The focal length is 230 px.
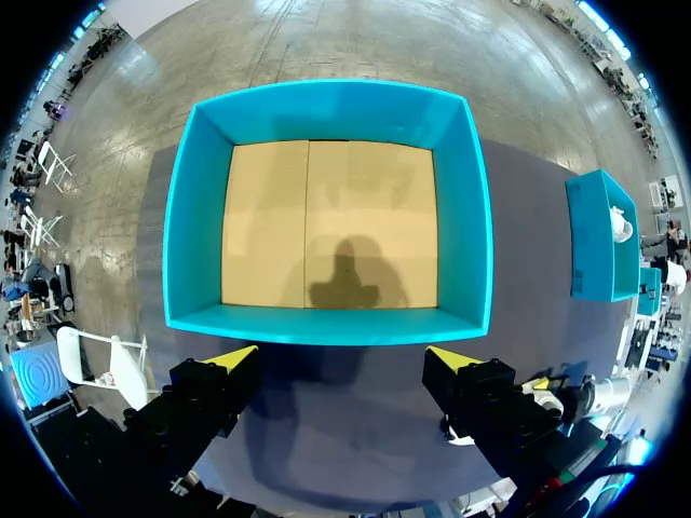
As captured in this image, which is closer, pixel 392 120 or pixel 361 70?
pixel 392 120

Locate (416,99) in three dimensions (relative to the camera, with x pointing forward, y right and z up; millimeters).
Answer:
(228, 94, 213)

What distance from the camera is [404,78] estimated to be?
34.8 cm

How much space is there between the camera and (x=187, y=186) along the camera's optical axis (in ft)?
0.778

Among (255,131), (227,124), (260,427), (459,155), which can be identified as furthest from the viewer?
(260,427)

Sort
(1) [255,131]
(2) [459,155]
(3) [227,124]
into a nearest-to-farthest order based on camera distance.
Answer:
(2) [459,155]
(3) [227,124]
(1) [255,131]

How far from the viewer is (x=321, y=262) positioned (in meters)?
0.344

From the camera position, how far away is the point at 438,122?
0.266 m

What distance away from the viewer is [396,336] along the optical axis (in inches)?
8.30

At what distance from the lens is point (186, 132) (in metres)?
0.212

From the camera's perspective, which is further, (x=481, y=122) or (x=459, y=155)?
(x=481, y=122)

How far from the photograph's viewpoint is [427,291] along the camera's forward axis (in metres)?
0.344

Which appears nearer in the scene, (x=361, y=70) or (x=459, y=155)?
(x=459, y=155)

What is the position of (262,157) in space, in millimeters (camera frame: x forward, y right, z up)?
(344, -138, 184)

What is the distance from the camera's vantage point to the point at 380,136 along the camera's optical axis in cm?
32.7

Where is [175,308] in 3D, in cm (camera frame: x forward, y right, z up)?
(22.0, -20.5, -5.3)

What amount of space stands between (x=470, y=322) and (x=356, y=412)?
25.8cm

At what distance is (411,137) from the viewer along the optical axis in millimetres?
318

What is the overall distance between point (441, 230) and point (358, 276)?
148mm

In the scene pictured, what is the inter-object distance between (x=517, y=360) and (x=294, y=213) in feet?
1.738

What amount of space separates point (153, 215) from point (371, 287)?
0.458 meters

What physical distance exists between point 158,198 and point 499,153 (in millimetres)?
714

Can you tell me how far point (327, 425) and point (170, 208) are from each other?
0.429 meters
